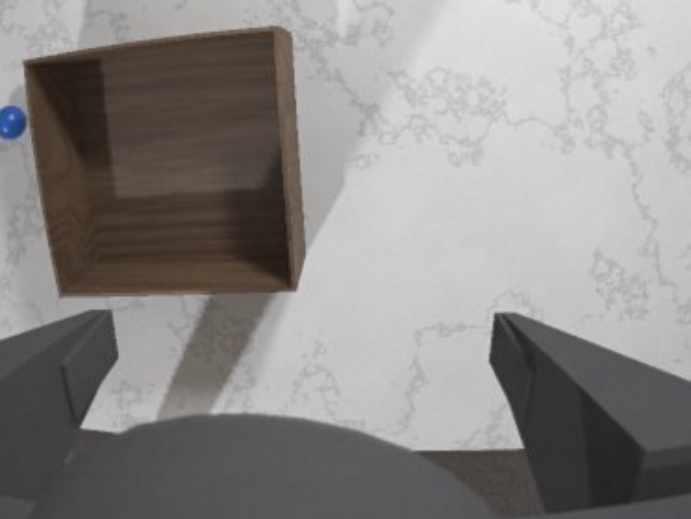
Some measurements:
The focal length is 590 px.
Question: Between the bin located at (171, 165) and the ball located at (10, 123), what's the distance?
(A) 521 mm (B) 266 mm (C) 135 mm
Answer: (C) 135 mm

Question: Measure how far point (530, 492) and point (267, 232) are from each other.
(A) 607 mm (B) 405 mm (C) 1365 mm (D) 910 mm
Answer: (A) 607 mm

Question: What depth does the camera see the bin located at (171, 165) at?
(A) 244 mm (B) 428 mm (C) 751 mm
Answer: (B) 428 mm

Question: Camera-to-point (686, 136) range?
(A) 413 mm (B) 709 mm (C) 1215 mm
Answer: (A) 413 mm

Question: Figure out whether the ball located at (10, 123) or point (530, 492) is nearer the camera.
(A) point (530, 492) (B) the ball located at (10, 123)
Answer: (B) the ball located at (10, 123)

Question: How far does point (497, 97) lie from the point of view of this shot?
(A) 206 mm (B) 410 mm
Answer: (B) 410 mm

